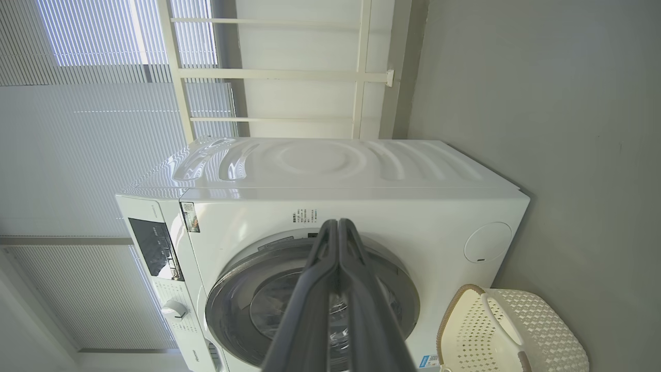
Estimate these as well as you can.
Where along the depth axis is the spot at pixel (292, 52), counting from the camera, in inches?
The estimated depth of the spot at pixel (292, 52) from the camera is 39.8in.
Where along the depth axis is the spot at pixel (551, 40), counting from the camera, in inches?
The estimated depth of the spot at pixel (551, 40) from the camera is 16.8in.
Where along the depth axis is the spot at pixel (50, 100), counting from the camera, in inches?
The estimated depth of the spot at pixel (50, 100) from the camera is 42.6in.
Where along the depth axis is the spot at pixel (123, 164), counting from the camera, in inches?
The estimated depth of the spot at pixel (123, 164) from the camera is 48.6in.
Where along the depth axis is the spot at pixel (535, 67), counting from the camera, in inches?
The estimated depth of the spot at pixel (535, 67) from the camera is 18.2in.
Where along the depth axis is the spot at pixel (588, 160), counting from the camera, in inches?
The estimated depth of the spot at pixel (588, 160) from the camera is 14.7in.
